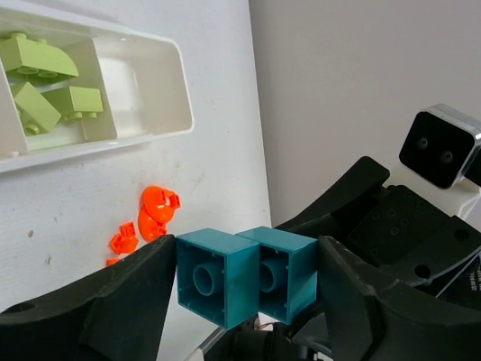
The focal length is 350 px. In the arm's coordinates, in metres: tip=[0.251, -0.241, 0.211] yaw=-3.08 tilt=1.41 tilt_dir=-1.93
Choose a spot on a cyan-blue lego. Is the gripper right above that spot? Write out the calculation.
Cyan-blue lego: at (258, 269)
Spot straight below the gripper: (251, 242)
Error right in the image ~ -0.004 m
Error up in the image ~ -0.011 m
Image right, in the arm's axes = (cos(yaw), sin(yaw)) = (cos(-3.08), sin(-3.08)) = (-0.998, -0.062)
Image up, in the arm's axes = (-sin(yaw), cos(yaw)) = (0.062, -0.998)
Move = error right * image right + error up * image up = -0.004 * (-0.998, -0.062) + (-0.011) * (0.062, -0.998) = (0.003, 0.011) m
Goal = tip + move = (0.251, -0.241) + (0.003, 0.011) = (0.254, -0.230) m
Length of the move = sqrt(0.003**2 + 0.011**2) = 0.011 m
Lined up (within 0.02 m)? 0.011 < 0.02, so yes
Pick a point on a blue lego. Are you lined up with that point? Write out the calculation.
Blue lego: at (218, 263)
Spot straight below the gripper: (251, 242)
Error right in the image ~ -0.015 m
Error up in the image ~ -0.009 m
Image right, in the arm's axes = (cos(yaw), sin(yaw)) = (cos(-3.08), sin(-3.08)) = (-0.998, -0.062)
Image up, in the arm's axes = (-sin(yaw), cos(yaw)) = (0.062, -0.998)
Move = error right * image right + error up * image up = -0.015 * (-0.998, -0.062) + (-0.009) * (0.062, -0.998) = (0.014, 0.010) m
Goal = tip + move = (0.251, -0.241) + (0.014, 0.010) = (0.265, -0.231) m
Length of the move = sqrt(0.014**2 + 0.010**2) = 0.017 m
Lined up (within 0.02 m)? 0.017 < 0.02, so yes
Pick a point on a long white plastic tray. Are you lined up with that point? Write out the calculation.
Long white plastic tray: at (135, 68)
Spot straight below the gripper: (251, 242)
Error right in the image ~ 0.132 m (measured parallel to the ground, though from here the point appears left of the landing spot)
Error up in the image ~ 0.222 m
Image right, in the arm's axes = (cos(yaw), sin(yaw)) = (cos(-3.08), sin(-3.08)) = (-0.998, -0.062)
Image up, in the arm's axes = (-sin(yaw), cos(yaw)) = (0.062, -0.998)
Move = error right * image right + error up * image up = 0.132 * (-0.998, -0.062) + 0.222 * (0.062, -0.998) = (-0.118, -0.230) m
Goal = tip + move = (0.251, -0.241) + (-0.118, -0.230) = (0.133, -0.471) m
Length of the move = sqrt((-0.118)**2 + (-0.230)**2) = 0.259 m
Lined up (within 0.02 m)? 0.259 >= 0.02, so no
